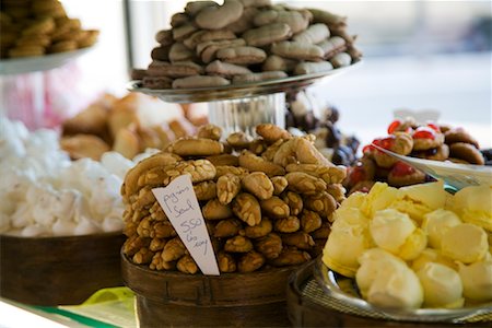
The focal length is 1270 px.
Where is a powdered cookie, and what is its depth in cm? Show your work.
Position in the image: (200, 82)
Opposite edges: (173, 83), (230, 81)
Size in pixels = √((230 - 173)² + (83 - 81)²) = 57 px
Actual size ≈ 7.3 cm
Depth = focal length × actual size / size in pixels = 1270 × 7.3 / 57 = 162.6 cm
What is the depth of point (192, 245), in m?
1.434
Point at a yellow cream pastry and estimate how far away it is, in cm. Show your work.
Position in the image: (347, 242)
Opposite edges: (338, 271), (358, 209)
Size in pixels = √((358 - 338)² + (271 - 209)²) = 65 px
Actual size ≈ 6.7 cm
Depth = focal length × actual size / size in pixels = 1270 × 6.7 / 65 = 130.9 cm
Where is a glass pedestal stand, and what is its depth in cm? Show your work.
Position in the image: (242, 98)
Opposite edges: (130, 90), (360, 61)
Size in pixels = √((360 - 130)² + (90 - 61)²) = 232 px
Actual size ≈ 31.7 cm
Depth = focal length × actual size / size in pixels = 1270 × 31.7 / 232 = 173.5 cm
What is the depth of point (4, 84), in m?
3.057
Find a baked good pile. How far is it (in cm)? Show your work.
Position in the image: (235, 200)
Opposite edges: (124, 213), (342, 187)
Size in pixels = √((342 - 124)² + (213 - 187)²) = 220 px
Actual size ≈ 25.4 cm
Depth = focal length × actual size / size in pixels = 1270 × 25.4 / 220 = 146.6 cm
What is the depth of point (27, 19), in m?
2.329
